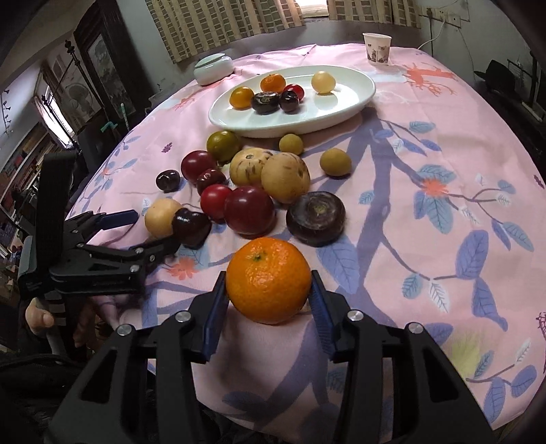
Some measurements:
In three-dimensional space, how far apart are the spot at pixel [334, 225] and the spot at pixel [296, 363]? (in cm) Use a full sentence.
The spot at pixel [334, 225] and the spot at pixel [296, 363] sit about 9.1 centimeters from each other.
Which one is more in the foreground, the spot at pixel [429, 269] or the spot at pixel [190, 114]? Use a full sentence.
Of the spot at pixel [429, 269] and the spot at pixel [190, 114], the camera is closer to the spot at pixel [429, 269].
What is the direct line distance between the spot at pixel [316, 222] and the spot at pixel [227, 380]? (in cm) Use a full sentence.
Taking depth into account, the spot at pixel [316, 222] and the spot at pixel [227, 380] are 11.6 centimeters apart.
Calculate the distance from the spot at pixel [204, 190] to the spot at pixel [190, 114]. (in cm) Use a full sentence.
The distance of the spot at pixel [204, 190] from the spot at pixel [190, 114] is about 31.6 centimeters.
Which is nearer to us in this shot, the spot at pixel [227, 380] or the spot at pixel [334, 225]? Use a full sentence.
For the spot at pixel [227, 380] versus the spot at pixel [334, 225], closer to the camera is the spot at pixel [227, 380].
distance camera the spot at pixel [316, 222]
(in cm) Use a full sentence.
The scene depth at the spot at pixel [316, 222] is 14.2 centimeters.
Under 7 centimeters from the camera, the spot at pixel [296, 363]? Answer yes or no.
No
